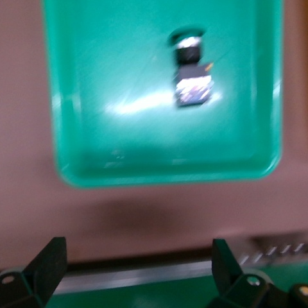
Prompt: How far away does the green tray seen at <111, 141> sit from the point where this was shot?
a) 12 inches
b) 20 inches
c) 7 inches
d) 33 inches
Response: a

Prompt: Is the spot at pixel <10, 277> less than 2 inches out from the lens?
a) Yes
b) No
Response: b

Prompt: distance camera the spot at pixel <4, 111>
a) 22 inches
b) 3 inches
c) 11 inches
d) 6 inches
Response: c

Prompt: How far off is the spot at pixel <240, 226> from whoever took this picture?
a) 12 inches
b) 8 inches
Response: a

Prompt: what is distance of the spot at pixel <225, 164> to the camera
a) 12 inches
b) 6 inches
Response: a

